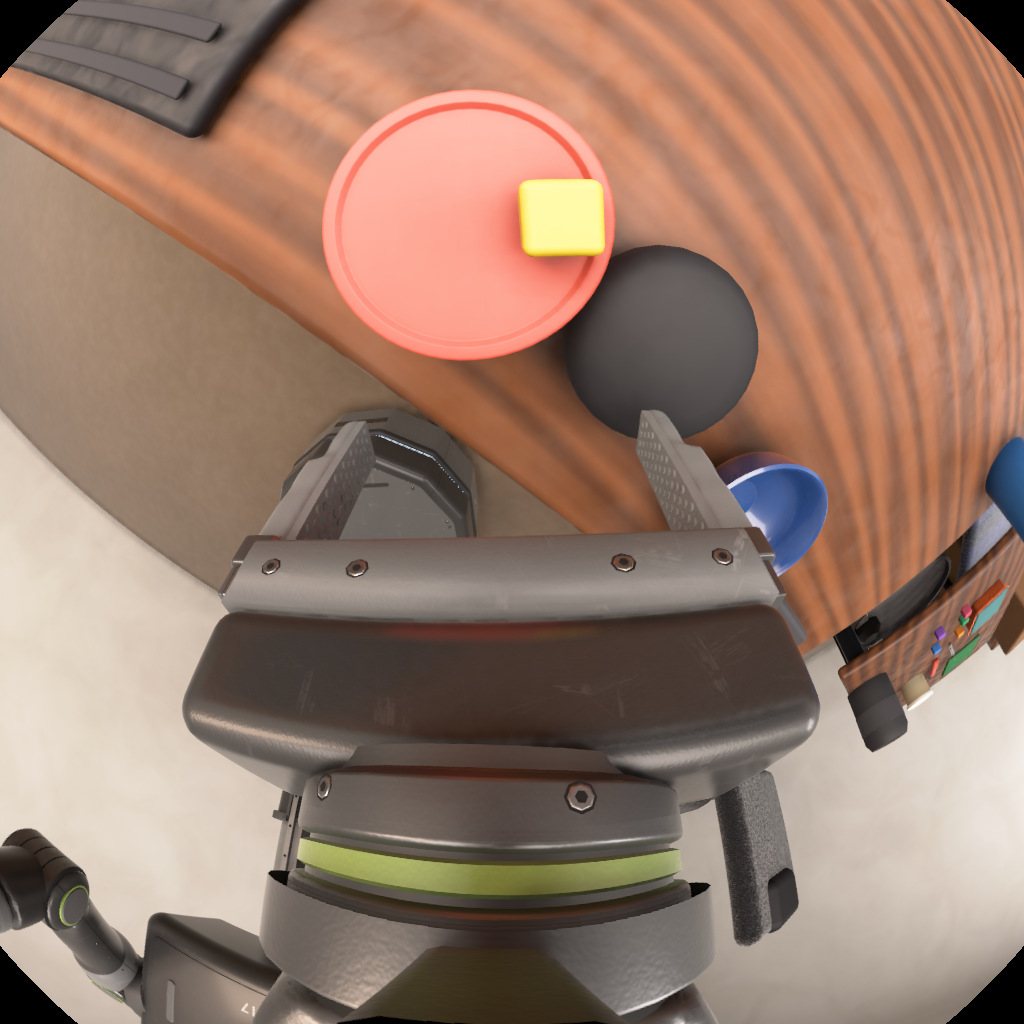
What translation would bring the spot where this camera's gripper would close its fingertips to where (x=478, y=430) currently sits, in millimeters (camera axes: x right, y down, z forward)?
(-16, -16, 71)

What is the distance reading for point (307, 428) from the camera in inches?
40.77

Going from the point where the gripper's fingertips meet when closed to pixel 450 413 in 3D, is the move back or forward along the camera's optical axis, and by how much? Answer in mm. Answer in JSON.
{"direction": "forward", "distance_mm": 64}

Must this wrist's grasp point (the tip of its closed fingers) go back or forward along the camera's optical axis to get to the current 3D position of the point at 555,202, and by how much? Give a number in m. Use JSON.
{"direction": "back", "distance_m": 0.080}

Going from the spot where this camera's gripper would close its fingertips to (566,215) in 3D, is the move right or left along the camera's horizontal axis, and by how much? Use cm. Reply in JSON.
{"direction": "right", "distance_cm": 1.7}

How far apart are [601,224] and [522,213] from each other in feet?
0.067

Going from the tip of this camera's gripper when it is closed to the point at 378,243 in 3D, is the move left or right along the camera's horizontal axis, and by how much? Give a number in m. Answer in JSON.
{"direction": "left", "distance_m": 0.039}

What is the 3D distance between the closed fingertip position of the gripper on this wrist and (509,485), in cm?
100.5

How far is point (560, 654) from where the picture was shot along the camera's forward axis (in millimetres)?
57

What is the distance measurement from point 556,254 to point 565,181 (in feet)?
0.068

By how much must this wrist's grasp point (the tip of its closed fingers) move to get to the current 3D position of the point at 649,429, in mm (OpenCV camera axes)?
(55, 1, -17)

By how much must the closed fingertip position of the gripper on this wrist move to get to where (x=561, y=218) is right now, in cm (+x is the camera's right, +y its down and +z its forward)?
(1.6, -4.2, -7.8)

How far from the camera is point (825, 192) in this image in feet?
0.407

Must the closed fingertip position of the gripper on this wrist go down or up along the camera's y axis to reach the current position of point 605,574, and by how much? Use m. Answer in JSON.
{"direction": "down", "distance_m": 0.043}

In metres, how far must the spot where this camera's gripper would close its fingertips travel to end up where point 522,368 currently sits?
0.065

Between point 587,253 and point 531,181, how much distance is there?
0.024m

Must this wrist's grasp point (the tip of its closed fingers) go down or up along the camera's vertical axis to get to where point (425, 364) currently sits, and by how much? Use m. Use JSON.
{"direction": "up", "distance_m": 0.048}

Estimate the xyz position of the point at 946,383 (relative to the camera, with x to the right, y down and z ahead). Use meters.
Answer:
(0.358, -0.106, 0.181)

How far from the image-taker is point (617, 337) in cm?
15.3

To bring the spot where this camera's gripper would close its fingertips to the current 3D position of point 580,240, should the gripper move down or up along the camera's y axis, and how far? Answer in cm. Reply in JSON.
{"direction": "up", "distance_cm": 3.8}
